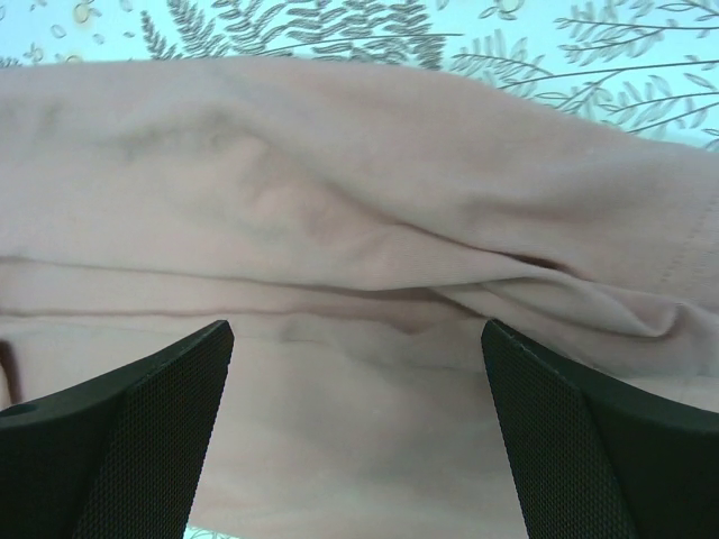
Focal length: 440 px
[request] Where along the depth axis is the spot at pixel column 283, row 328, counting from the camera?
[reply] 199 mm
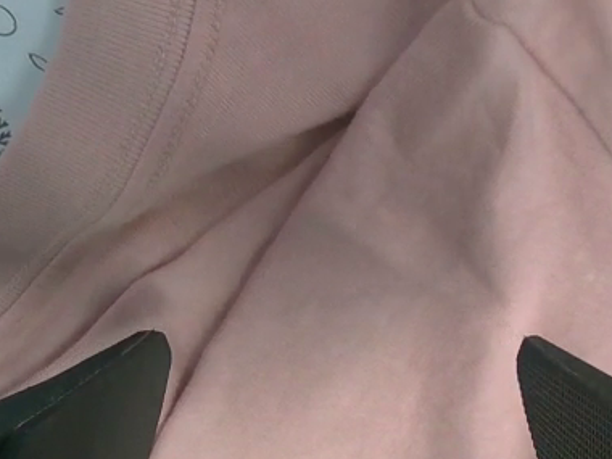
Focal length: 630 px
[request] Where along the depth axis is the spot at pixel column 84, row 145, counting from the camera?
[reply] 137 mm
